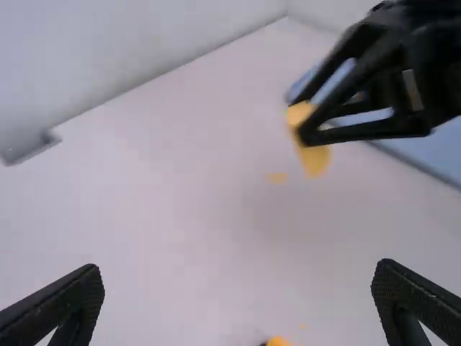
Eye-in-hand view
### Is the closest approach of the TCP's axis to the block at <312, 154> within 30 mm? True or false?
false

### Tell me the distance from the viewpoint to the block at <312, 154>. In mm, please. Reply in plain English.
Measured from the camera, the block at <312, 154> is 200 mm away.

